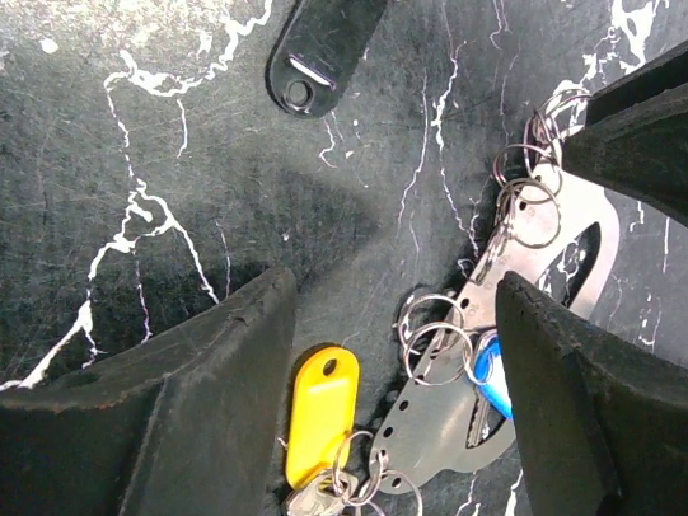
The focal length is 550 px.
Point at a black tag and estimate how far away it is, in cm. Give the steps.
Pixel: (342, 1)
Edges: (294, 11), (365, 48)
Size in pixels = √((365 - 294)² + (48 - 11)²) = 80 px
Actual size ≈ 2.1 cm
Depth = focal length · actual size / size in pixels = 550 · 2.1 / 80 = 14.4 cm
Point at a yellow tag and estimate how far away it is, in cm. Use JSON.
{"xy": [327, 379], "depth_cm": 16.7}
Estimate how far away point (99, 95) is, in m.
0.119
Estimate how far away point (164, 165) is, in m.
0.130
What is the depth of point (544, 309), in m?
0.111
